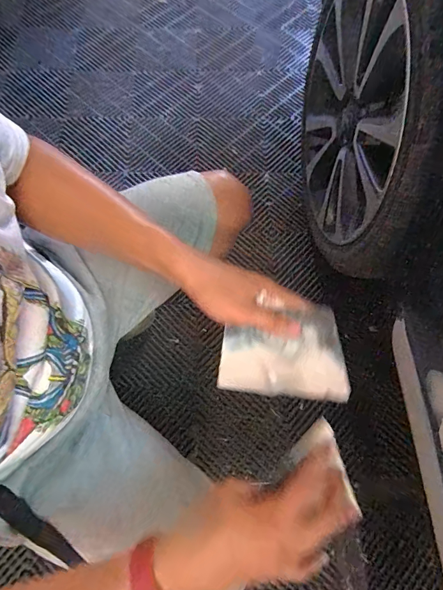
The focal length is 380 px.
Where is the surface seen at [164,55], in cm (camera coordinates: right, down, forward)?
(-18.8, -78.7, 126.3)

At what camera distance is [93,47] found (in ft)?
4.202

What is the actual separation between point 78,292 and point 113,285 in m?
0.070

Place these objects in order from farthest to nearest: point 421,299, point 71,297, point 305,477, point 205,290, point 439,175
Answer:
point 421,299, point 439,175, point 71,297, point 205,290, point 305,477

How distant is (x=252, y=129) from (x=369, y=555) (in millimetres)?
1131

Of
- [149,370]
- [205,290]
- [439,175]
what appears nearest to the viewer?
[205,290]

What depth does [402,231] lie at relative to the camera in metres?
0.668

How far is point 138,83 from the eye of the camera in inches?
48.08

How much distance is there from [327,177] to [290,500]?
0.787 m

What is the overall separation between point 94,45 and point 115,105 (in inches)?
11.53

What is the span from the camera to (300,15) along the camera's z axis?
4.368 ft

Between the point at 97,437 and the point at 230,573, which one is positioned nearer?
the point at 230,573

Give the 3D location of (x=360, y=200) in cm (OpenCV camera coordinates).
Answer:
(27.4, -18.5, 75.2)

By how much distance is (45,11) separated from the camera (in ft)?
4.360

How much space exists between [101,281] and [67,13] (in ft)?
4.192

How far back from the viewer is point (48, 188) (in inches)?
16.38

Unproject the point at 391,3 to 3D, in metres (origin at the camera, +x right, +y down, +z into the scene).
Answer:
(0.251, -0.430, 0.567)

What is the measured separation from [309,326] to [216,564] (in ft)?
0.771

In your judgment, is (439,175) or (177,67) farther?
(177,67)

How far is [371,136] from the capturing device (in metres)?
0.696

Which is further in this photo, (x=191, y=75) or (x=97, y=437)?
(x=191, y=75)

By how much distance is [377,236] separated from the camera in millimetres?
716

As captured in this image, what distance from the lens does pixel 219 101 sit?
47.19 inches
